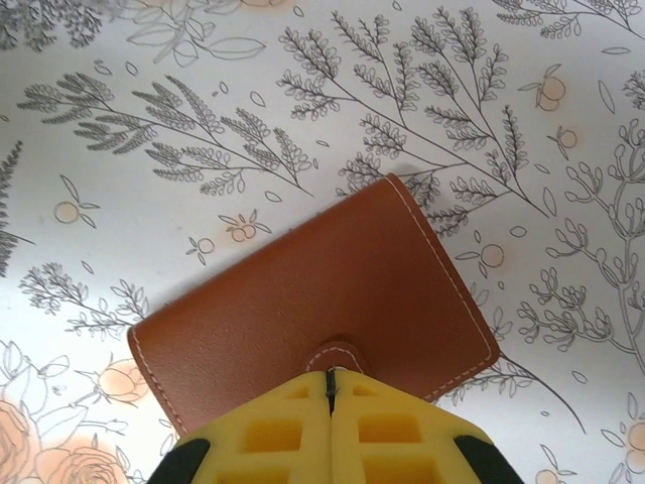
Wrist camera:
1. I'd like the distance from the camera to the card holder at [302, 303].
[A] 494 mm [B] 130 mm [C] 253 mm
B
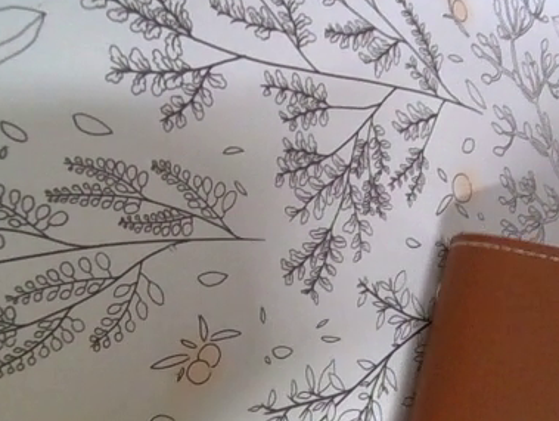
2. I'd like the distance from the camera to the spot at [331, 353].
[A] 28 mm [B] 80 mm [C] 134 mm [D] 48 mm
C
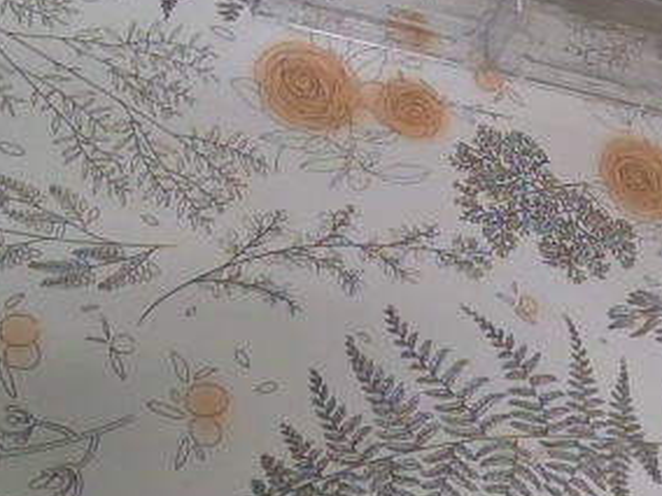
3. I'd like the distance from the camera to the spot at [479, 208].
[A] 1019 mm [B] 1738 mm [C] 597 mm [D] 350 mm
D
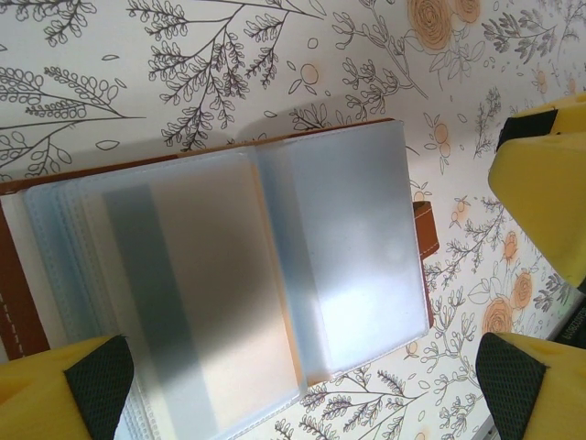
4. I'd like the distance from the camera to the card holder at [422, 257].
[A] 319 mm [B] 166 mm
B
